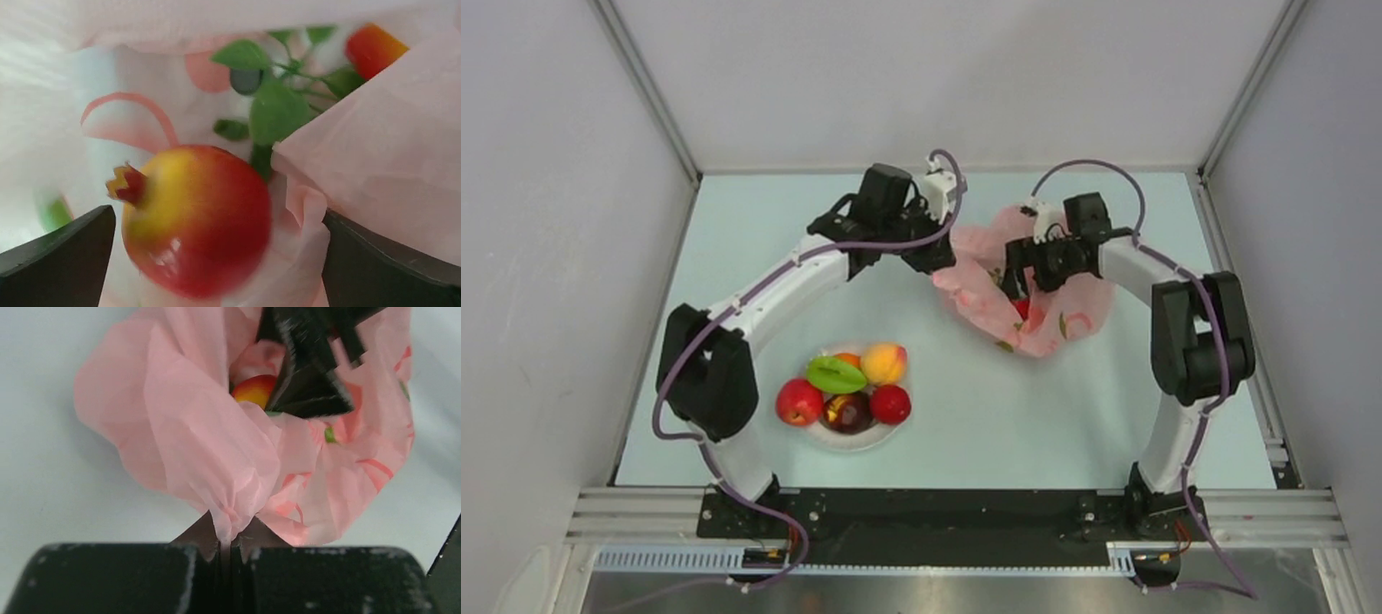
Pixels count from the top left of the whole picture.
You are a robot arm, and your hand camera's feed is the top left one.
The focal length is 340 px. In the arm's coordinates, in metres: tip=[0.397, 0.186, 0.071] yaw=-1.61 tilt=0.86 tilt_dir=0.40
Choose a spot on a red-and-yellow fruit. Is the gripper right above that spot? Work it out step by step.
Red-and-yellow fruit: at (199, 218)
Spot straight below the gripper: (212, 213)
Gap right in the image ≈ 0.005 m (as if seen from straight overhead; perspective puts the point's pixel left of the landing spot)
Gap up in the image ≈ 0.003 m
Image right, in the arm's axes = (cos(yaw), sin(yaw)) = (cos(-1.61), sin(-1.61)) = (-0.039, -0.999)
Image up, in the arm's axes = (-sin(yaw), cos(yaw)) = (0.999, -0.039)
Move = gap right * image right + gap up * image up = 0.005 * (-0.039, -0.999) + 0.003 * (0.999, -0.039) = (0.003, -0.005) m
Target = tip + move = (0.397, 0.186) + (0.003, -0.005) = (0.400, 0.181) m
Length of the move = sqrt(0.003^2 + (-0.005)^2) = 0.006 m
Lined up (within 0.02 m)? 0.006 < 0.02, so yes
